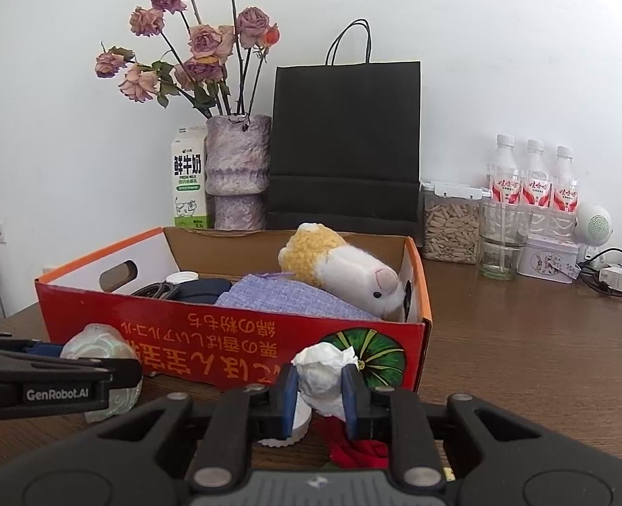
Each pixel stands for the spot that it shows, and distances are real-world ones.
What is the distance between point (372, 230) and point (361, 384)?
1.589 feet

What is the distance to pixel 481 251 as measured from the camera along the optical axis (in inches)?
19.88

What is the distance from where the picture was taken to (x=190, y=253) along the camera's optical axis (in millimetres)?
467

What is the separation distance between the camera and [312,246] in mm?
321

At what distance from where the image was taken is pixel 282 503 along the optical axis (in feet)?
0.150

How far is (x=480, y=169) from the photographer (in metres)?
0.606

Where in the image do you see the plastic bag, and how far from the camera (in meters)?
[97, 349], 0.184 meters

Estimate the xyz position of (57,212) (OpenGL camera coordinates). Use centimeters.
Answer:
(-84.4, 15.7, -96.7)

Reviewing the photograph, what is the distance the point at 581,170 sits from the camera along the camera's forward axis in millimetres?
537

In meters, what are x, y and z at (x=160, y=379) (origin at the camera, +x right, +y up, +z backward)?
(-0.117, -0.095, -0.247)

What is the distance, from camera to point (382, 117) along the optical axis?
0.535 meters

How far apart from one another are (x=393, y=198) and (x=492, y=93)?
0.302 m

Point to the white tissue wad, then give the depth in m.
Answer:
[323, 378], 0.129 m

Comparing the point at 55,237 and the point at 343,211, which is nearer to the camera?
the point at 343,211

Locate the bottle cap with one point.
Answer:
(301,423)

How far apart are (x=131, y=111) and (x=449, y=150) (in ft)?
2.505

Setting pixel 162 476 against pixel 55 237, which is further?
pixel 55 237

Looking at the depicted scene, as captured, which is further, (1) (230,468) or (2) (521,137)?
(2) (521,137)

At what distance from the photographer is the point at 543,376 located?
241mm

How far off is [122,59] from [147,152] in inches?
11.12
